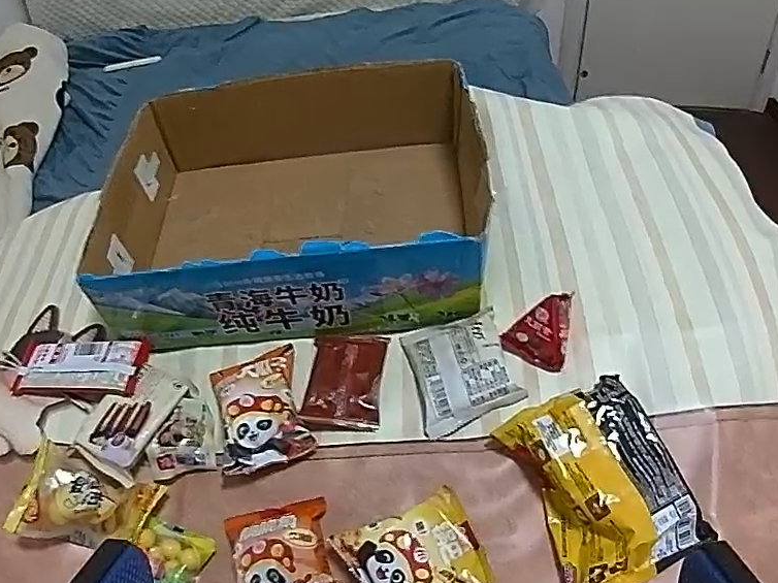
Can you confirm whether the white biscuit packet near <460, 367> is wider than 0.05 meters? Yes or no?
Yes.
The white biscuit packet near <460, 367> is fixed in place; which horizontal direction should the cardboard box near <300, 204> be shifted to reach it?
right
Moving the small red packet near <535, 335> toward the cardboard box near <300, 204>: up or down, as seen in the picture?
up
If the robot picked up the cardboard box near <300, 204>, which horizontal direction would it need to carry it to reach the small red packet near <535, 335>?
right
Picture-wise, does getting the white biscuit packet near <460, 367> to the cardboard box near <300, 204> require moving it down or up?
up
